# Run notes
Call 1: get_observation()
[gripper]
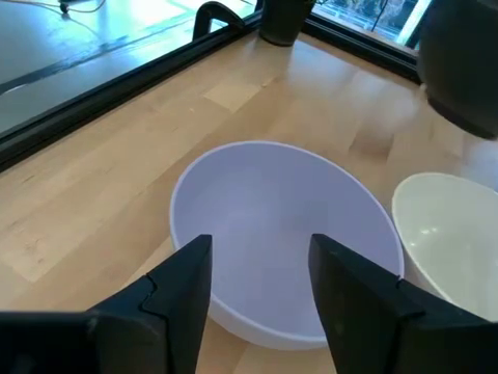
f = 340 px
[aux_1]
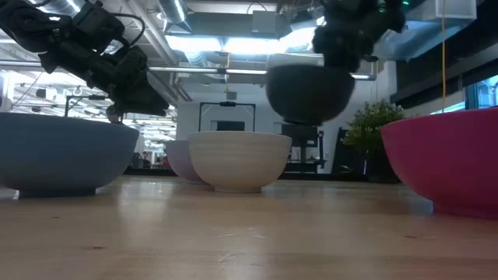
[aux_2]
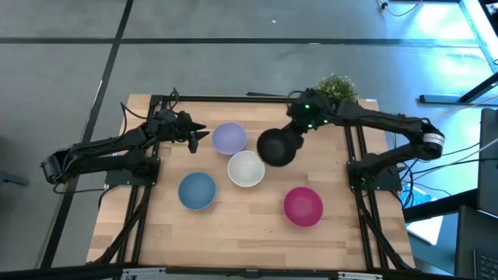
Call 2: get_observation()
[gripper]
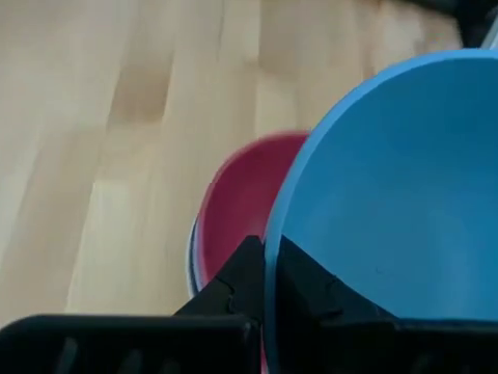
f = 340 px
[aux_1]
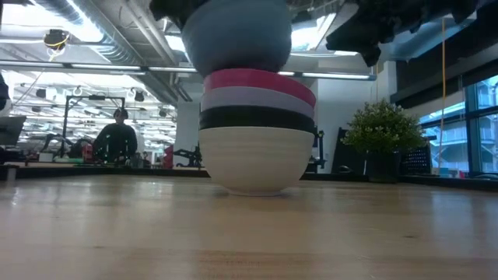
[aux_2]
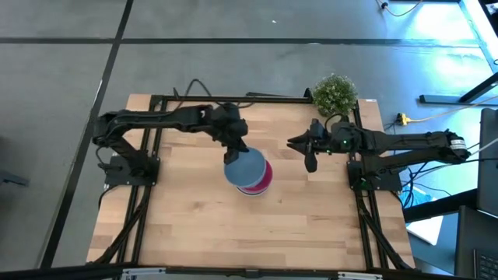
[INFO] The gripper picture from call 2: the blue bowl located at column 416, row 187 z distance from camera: 14.7 cm
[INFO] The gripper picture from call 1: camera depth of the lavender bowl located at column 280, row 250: 28.7 cm
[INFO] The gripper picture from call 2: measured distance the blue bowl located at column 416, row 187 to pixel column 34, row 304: 25.7 cm
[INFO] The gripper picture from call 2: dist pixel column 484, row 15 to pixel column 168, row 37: 47.7 cm
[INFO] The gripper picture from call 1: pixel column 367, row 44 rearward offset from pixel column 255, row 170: 39.0 cm
